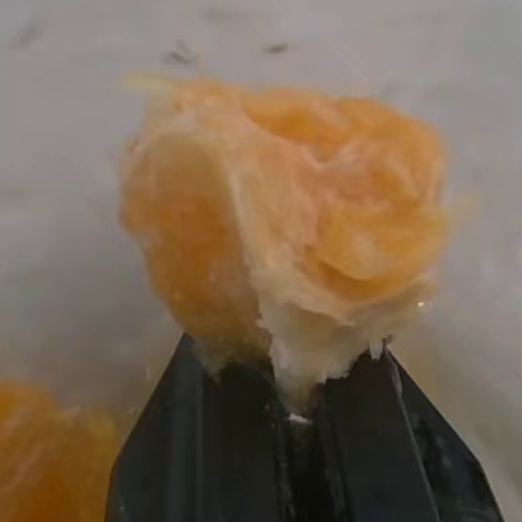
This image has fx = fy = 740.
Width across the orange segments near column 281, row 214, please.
3.4 centimeters
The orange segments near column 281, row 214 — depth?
7.4 centimeters
